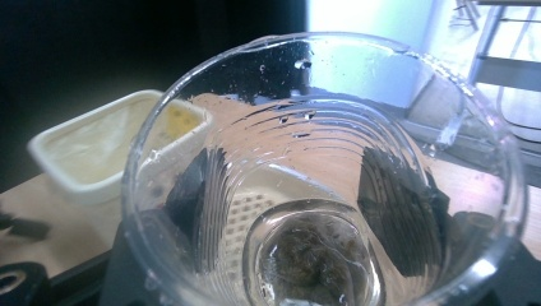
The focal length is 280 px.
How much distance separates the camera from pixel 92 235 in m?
0.38

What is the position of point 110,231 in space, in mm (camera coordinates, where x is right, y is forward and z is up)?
(-218, 377, -108)

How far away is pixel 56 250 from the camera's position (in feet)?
1.18

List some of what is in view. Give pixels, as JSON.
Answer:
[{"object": "cup", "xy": [408, 114]}]

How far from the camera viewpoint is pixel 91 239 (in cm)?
37.0

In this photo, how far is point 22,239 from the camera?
36.8 cm

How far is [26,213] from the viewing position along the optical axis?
41.7 centimetres

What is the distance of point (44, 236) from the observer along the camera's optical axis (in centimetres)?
37.9

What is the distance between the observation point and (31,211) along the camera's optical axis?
1.384 feet

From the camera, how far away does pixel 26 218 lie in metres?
0.41
